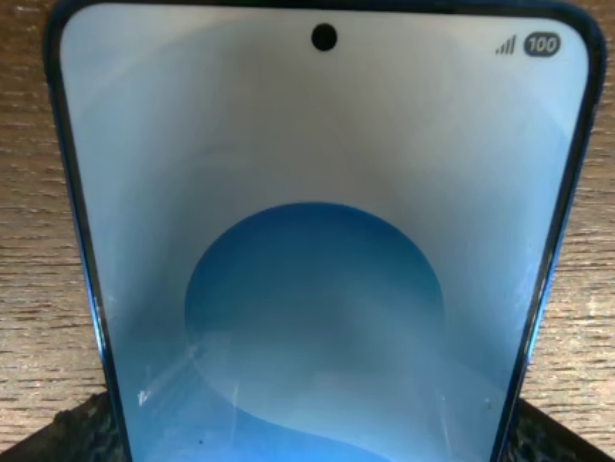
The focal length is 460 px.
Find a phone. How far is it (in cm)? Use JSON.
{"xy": [323, 148], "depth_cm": 6.2}
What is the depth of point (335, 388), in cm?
7.7
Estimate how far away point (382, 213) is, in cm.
6.5
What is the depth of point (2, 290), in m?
0.09
